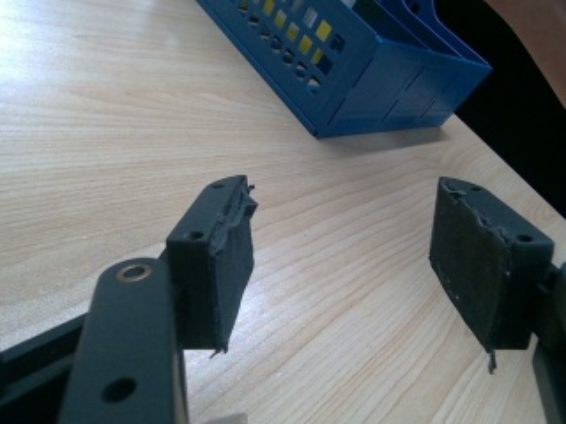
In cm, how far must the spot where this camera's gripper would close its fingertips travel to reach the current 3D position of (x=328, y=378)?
10.3

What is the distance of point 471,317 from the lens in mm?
89

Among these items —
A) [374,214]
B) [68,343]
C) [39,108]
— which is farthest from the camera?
[374,214]

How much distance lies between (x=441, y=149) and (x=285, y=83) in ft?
0.685

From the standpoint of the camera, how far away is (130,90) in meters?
0.242

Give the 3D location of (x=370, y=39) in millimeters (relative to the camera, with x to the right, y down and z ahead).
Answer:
(60, -118, 258)

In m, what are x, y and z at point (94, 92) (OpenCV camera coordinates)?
(-0.106, -0.068, 0.227)

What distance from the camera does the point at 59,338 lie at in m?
0.069

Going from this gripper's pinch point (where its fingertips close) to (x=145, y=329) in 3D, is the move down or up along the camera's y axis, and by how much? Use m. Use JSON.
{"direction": "down", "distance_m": 0.023}

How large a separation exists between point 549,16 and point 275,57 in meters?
0.198

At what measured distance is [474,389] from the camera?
20.5cm

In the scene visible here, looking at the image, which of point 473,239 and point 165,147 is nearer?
point 473,239

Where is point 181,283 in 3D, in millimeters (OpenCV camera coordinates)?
(-20, 14, 80)

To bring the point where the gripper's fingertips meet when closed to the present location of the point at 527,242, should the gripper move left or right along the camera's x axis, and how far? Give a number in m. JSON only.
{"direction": "right", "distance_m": 0.034}

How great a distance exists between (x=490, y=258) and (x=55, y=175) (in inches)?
7.06

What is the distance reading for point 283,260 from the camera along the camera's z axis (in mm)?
207

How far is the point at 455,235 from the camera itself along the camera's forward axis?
9.6 centimetres

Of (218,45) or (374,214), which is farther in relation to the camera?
(218,45)

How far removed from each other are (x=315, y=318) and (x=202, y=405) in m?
0.068

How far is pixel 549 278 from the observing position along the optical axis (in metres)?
0.074

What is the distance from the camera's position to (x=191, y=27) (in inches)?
13.18

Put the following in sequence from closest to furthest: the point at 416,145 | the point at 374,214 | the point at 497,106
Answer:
the point at 374,214
the point at 416,145
the point at 497,106

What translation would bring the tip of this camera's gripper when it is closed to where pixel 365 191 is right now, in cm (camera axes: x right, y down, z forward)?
(4.8, -1.1, 18.3)

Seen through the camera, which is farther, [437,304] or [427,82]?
[427,82]

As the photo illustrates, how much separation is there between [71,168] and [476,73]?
15.53 inches

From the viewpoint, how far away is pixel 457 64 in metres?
0.349

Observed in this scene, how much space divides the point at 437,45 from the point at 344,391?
0.358 metres
